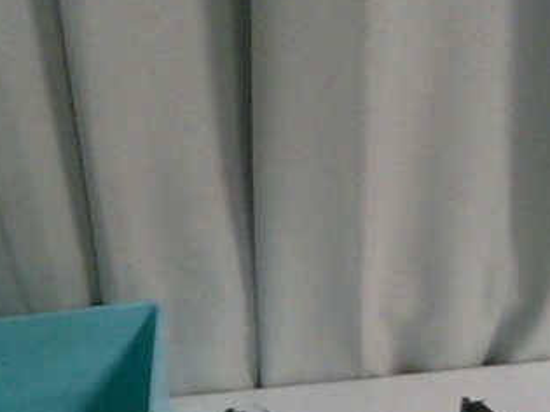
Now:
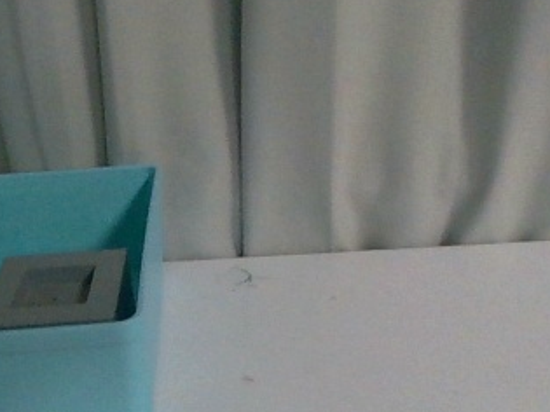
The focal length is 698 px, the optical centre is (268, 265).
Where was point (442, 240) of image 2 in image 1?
[487, 358]
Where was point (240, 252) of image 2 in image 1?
[257, 382]
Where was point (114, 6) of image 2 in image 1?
[98, 136]
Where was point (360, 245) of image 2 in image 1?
[395, 369]
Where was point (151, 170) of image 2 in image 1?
[150, 308]
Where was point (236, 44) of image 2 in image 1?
[245, 166]
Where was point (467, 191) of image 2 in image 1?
[516, 304]
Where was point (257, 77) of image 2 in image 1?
[272, 205]
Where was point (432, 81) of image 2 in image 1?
[477, 194]
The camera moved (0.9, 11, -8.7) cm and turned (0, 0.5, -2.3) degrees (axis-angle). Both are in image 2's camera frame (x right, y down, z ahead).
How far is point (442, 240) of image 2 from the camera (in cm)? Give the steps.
Match in image 1: (487, 358)
Lens distortion: small
With the camera's turn undone = (487, 358) rotated by (0, -0.5, 2.3) degrees = (476, 366)
Disparity in y = 366 − 240 = 126 px
Pixels from centre = 366 − 265 = 101 px
Depth = (focal length × move down − pixels from centre × move ahead) ÷ disparity = (698 × 11 − 101 × (-8.7)) ÷ 126 = (7678 − (-878.7)) ÷ 126 = 8556.7 ÷ 126 = 67.9 cm
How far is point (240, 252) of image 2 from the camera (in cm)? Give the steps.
Match in image 1: (257, 382)
Lens distortion: small
With the camera's turn undone = (257, 382) rotated by (0, -0.5, 2.3) degrees = (246, 381)
Disparity in y = 381 − 252 = 129 px
Pixels from centre = 381 − 265 = 116 px
Depth = (focal length × move down − pixels from centre × move ahead) ÷ disparity = (698 × 11 − 116 × (-8.7)) ÷ 129 = (7678 − (-1009.2)) ÷ 129 = 8687.2 ÷ 129 = 67.3 cm
